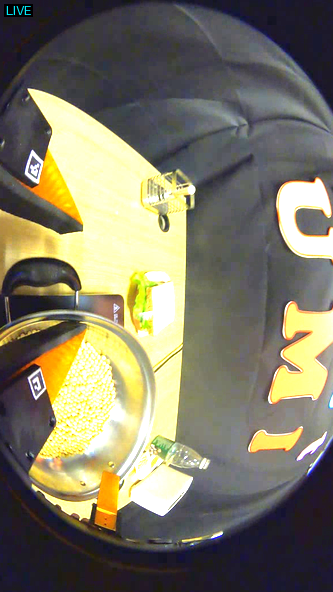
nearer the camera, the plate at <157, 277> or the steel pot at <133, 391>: steel pot
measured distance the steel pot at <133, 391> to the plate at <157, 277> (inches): 10.9
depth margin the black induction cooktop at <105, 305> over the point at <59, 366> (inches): 6.2
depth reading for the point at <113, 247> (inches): 12.4
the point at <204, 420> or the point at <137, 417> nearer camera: point at <137, 417>
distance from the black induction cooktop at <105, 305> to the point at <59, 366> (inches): 6.4
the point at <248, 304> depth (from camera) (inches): 20.4
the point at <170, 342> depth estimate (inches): 20.5
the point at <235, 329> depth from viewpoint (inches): 21.3
